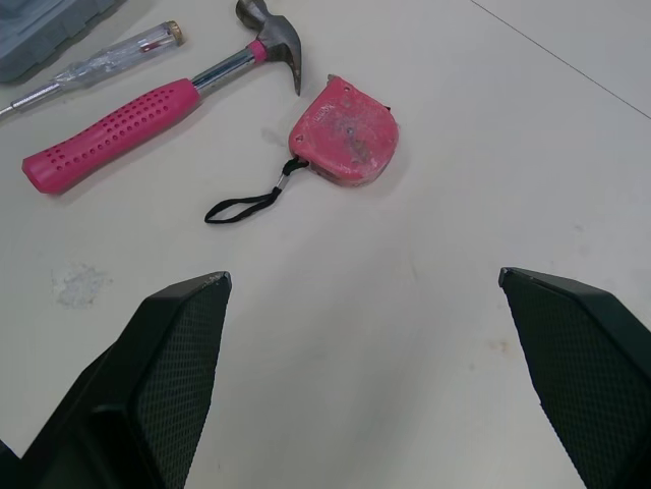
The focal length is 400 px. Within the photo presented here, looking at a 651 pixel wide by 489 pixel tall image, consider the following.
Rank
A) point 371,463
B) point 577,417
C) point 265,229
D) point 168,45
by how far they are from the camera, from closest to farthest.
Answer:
point 577,417 < point 371,463 < point 265,229 < point 168,45

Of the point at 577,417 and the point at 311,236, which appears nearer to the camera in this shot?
the point at 577,417

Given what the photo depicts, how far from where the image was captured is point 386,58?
283mm

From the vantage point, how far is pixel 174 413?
0.067 meters

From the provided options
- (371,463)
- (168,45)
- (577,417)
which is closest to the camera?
(577,417)

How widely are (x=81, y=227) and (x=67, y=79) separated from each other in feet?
0.331

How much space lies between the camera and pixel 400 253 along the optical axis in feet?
0.778

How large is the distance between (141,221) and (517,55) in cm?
29.1

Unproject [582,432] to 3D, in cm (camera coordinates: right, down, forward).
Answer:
(4.6, 3.4, 7.1)

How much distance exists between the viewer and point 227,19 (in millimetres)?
280

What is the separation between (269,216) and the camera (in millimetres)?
236

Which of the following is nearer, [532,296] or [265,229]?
[532,296]

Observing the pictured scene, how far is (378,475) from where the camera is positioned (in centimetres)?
19.6

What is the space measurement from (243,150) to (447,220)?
134mm

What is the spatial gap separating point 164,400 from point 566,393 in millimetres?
74

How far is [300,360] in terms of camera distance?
0.211m

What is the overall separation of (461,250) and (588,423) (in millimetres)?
178

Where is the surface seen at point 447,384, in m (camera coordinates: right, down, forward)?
(0.064, 0.075, 0.214)

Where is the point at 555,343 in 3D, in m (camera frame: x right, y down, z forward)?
(0.046, 0.020, 0.079)

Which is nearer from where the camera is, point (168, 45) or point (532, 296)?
point (532, 296)

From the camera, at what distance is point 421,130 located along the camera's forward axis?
0.876ft

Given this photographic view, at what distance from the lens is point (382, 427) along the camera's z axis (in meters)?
0.204

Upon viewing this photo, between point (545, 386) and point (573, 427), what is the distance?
1.0cm
